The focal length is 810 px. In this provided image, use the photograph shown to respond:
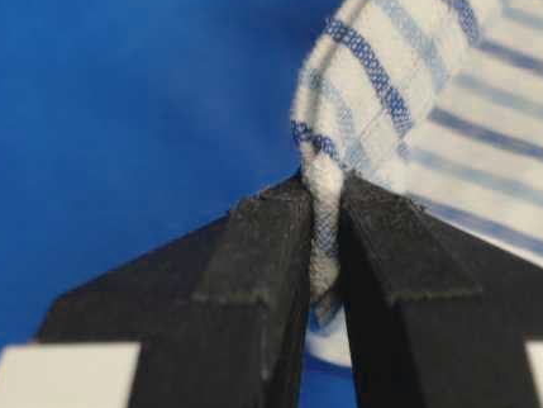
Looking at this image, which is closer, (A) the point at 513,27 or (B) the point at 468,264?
(B) the point at 468,264

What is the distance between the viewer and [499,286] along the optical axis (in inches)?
3.33

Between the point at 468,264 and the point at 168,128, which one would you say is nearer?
the point at 468,264

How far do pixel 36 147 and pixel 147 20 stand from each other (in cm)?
5.4

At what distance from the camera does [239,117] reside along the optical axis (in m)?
0.245

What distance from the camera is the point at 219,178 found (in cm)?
23.9

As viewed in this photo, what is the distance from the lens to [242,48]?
253mm

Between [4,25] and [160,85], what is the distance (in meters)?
0.058

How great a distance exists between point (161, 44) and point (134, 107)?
2.3cm

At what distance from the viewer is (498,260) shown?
92 millimetres

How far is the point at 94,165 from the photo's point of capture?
0.245 metres

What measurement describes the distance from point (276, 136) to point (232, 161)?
0.60 inches

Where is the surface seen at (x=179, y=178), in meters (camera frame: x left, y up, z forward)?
(0.027, 0.008, 0.241)

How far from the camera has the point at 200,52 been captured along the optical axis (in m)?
0.254

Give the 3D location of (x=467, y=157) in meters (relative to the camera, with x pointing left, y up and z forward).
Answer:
(-0.054, 0.013, 0.219)

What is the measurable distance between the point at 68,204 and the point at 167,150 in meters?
0.033

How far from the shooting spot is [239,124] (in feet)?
0.802

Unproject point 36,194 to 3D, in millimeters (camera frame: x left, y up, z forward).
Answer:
(71, 3, 244)

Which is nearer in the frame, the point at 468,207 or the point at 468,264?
the point at 468,264

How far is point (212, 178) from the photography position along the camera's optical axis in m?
0.240
